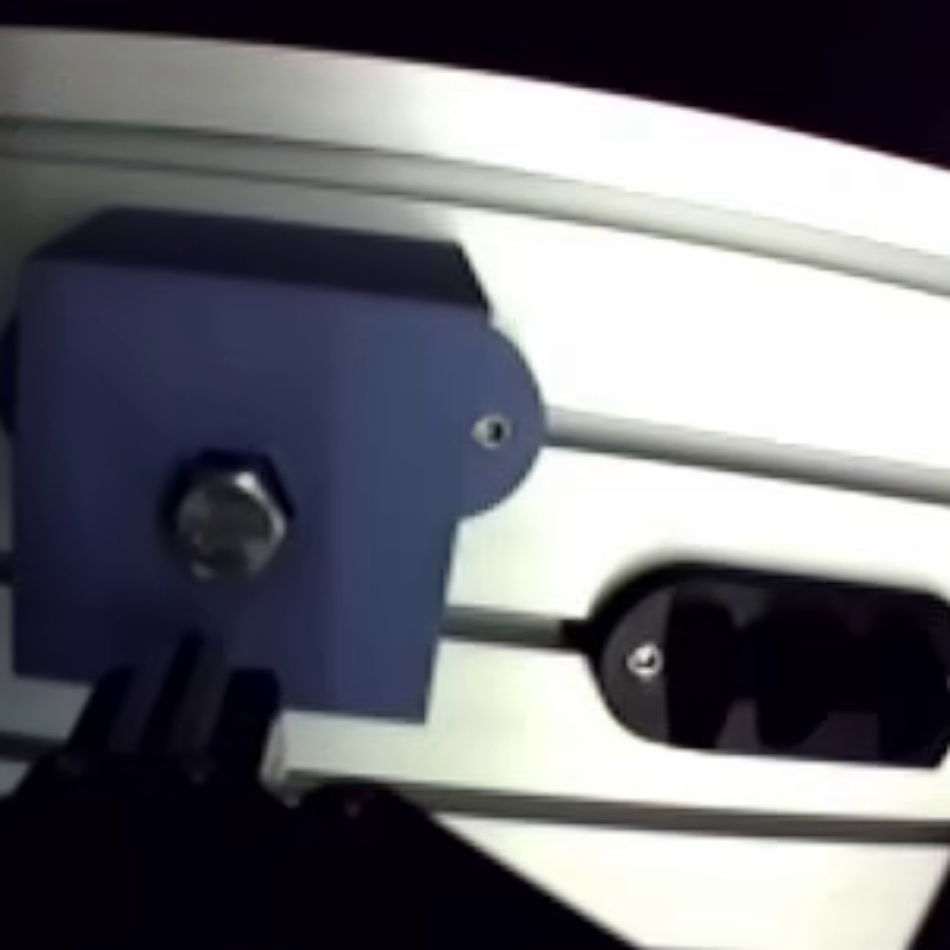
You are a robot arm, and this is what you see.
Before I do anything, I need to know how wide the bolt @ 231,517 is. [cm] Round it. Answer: 2 centimeters
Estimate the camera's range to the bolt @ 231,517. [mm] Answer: 188 millimeters
